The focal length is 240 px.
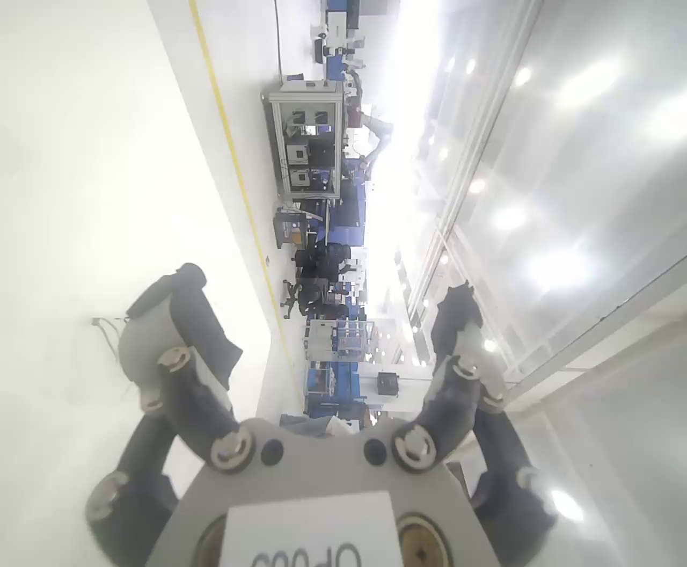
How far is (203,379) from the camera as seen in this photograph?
7.5cm

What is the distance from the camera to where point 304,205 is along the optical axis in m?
3.882

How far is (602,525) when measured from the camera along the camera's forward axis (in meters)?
3.074

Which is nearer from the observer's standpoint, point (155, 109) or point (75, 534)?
point (75, 534)

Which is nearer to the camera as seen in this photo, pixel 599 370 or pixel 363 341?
pixel 599 370

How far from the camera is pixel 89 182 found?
257 millimetres

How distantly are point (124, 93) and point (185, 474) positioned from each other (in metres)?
0.602

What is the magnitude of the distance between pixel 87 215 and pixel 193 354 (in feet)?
0.964

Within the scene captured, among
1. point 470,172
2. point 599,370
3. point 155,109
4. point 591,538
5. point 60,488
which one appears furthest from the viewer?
point 470,172

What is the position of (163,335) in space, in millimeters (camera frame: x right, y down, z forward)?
(-58, 19, 83)

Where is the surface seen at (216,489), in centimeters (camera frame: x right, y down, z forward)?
(-2.6, 4.7, 5.4)

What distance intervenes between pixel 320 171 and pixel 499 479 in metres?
3.951

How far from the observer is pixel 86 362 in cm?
25.8

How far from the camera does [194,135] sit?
44.4 cm

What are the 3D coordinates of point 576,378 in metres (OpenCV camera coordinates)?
(4.147, 1.635, 4.026)

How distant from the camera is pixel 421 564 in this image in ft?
0.153

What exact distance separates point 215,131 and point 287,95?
145.0 centimetres

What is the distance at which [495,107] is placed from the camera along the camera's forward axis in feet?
14.391

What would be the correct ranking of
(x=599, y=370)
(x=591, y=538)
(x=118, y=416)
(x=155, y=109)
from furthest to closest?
(x=599, y=370) > (x=591, y=538) > (x=155, y=109) > (x=118, y=416)

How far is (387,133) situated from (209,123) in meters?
2.523

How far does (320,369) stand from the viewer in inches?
244.30

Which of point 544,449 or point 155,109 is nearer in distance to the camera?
point 155,109

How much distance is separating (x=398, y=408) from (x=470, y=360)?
702.8cm
